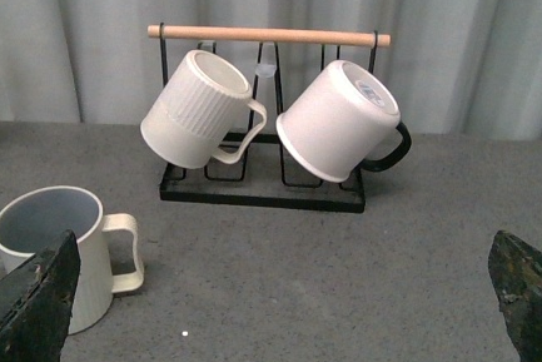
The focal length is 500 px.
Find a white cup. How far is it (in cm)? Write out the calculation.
Position in the image: (200, 103)
Opposite edges: (174, 164), (238, 70)
Size in the image = √((238 - 174)² + (164 - 70)²) = 114 px
True size ≈ 11.6 cm
Depth = focal length × true size / size in the image = 500 × 11.6 / 114 = 50.9 cm
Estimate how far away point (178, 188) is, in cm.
57.5
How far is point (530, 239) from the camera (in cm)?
50.3
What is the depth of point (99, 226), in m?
0.387
